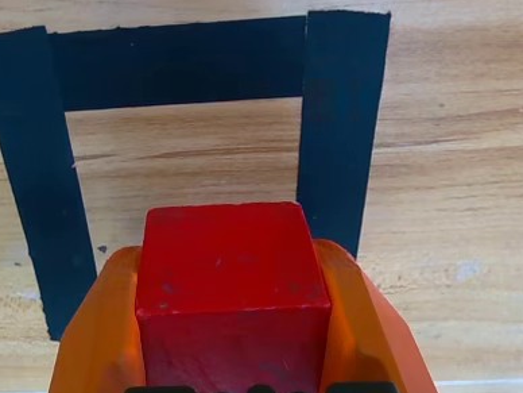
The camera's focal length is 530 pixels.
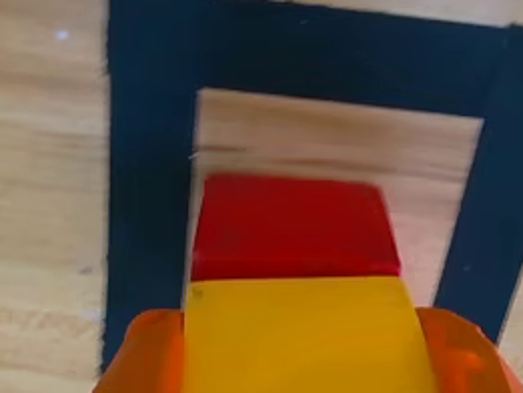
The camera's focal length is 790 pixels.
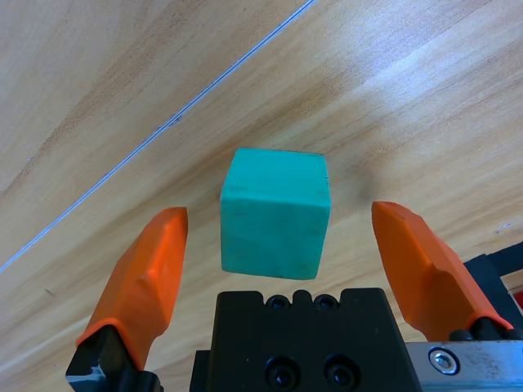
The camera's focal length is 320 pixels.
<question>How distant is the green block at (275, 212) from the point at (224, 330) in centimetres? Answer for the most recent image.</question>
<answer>5.6 centimetres.</answer>
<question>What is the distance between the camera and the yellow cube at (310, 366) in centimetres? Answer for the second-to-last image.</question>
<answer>12.2 centimetres.</answer>
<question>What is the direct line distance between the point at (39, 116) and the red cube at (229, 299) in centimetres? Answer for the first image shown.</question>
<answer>7.2 centimetres.</answer>
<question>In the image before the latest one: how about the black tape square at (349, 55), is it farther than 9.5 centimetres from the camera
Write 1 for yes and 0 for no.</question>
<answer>1</answer>
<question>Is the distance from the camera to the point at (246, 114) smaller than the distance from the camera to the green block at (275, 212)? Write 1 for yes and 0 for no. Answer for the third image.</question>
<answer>0</answer>
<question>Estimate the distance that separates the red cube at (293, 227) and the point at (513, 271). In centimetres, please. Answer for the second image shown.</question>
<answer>6.6 centimetres.</answer>
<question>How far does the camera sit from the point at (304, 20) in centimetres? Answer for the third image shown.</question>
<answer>11.7 centimetres.</answer>
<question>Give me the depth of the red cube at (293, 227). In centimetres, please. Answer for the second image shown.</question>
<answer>15.8 centimetres.</answer>
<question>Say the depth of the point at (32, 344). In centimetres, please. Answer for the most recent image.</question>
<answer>27.3 centimetres.</answer>
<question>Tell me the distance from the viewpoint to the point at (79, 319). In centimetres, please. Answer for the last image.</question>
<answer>24.4 centimetres.</answer>
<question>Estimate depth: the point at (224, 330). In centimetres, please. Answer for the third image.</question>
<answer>6.9 centimetres.</answer>
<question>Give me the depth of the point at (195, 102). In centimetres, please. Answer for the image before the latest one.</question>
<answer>17.6 centimetres.</answer>
